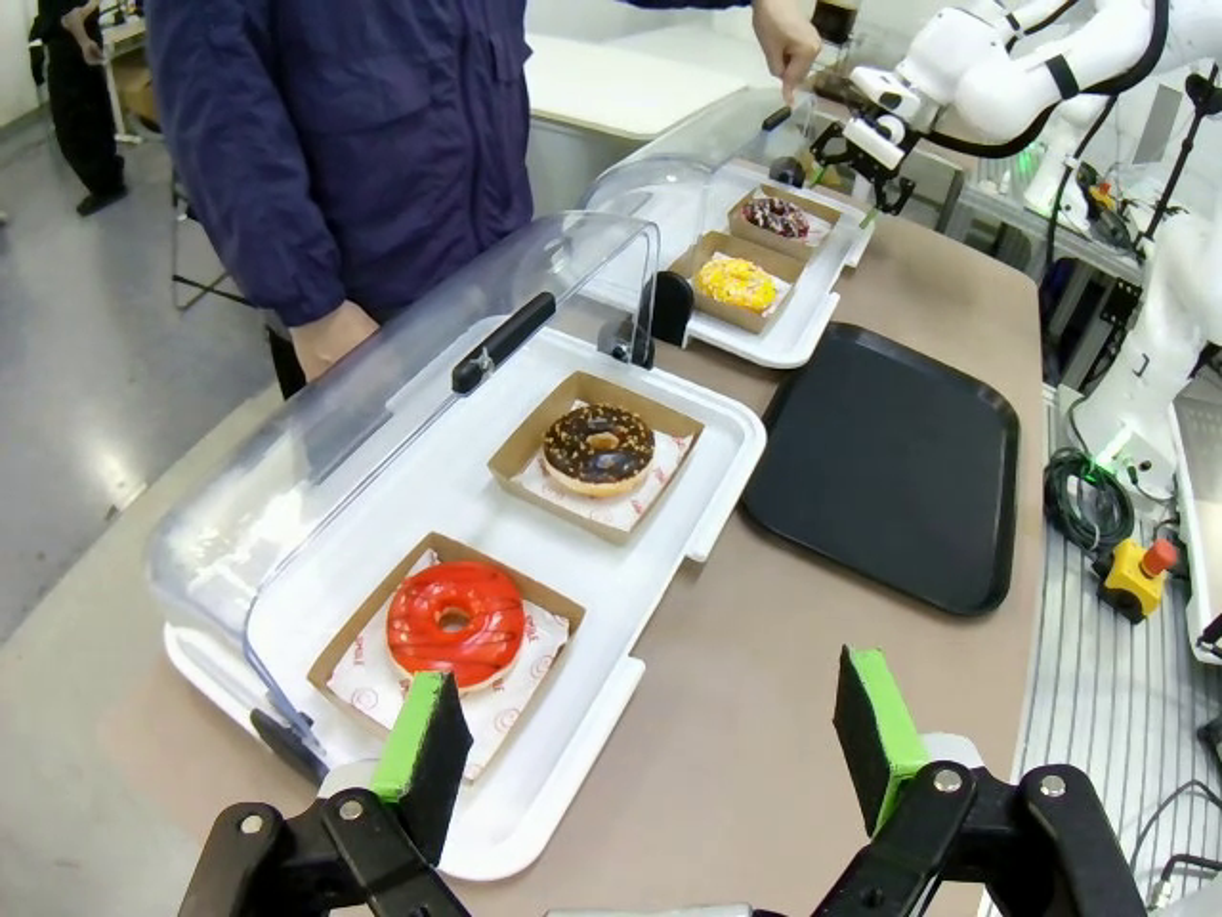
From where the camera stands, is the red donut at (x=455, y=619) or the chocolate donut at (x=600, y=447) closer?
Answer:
the red donut
